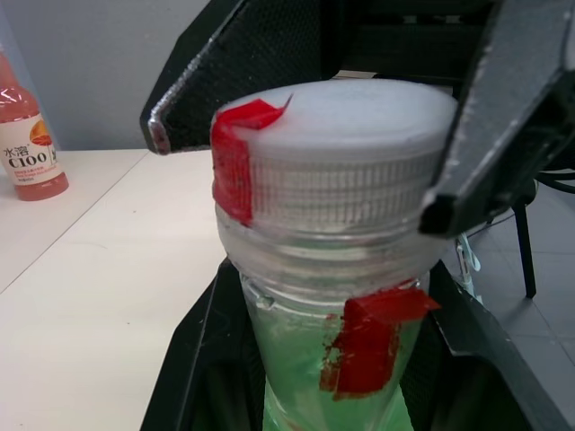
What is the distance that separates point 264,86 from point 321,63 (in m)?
0.023

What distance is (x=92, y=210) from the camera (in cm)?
44.3

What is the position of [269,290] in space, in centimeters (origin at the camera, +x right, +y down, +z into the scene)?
(-0.3, 1.2, 5.7)

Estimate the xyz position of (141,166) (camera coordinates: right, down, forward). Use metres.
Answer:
(-0.226, -0.075, 0.560)

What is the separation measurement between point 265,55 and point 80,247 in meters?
0.377

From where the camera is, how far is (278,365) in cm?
6.3

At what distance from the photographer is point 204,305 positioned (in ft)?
0.214

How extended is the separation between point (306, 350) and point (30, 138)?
0.524 m

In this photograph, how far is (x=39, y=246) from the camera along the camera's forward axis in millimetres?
378

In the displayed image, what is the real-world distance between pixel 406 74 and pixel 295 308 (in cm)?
6.2

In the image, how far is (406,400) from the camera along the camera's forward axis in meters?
0.068

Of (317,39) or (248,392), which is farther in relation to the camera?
(317,39)

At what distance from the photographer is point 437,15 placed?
0.075m

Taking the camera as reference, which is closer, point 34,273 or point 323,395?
point 323,395

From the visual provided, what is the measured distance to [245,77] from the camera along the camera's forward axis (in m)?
0.064

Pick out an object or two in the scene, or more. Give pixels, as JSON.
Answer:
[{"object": "cap", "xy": [337, 149]}]

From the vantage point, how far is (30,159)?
17.79 inches

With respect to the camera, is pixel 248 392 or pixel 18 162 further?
pixel 18 162
